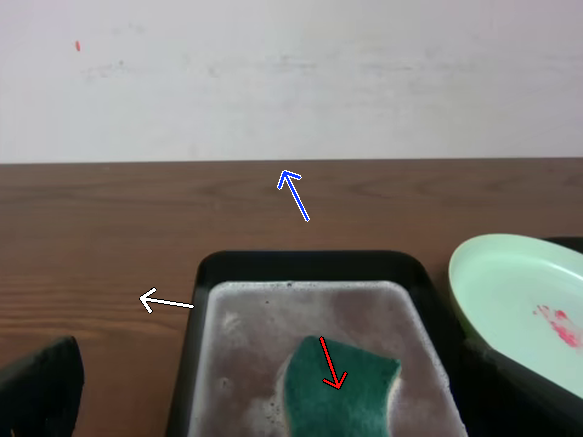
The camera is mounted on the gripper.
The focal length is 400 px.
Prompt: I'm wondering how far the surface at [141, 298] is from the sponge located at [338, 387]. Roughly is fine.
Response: about 20 cm

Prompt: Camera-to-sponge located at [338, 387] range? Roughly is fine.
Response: about 24 cm

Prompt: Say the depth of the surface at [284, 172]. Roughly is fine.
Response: about 58 cm

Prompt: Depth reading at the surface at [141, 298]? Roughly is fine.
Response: about 34 cm

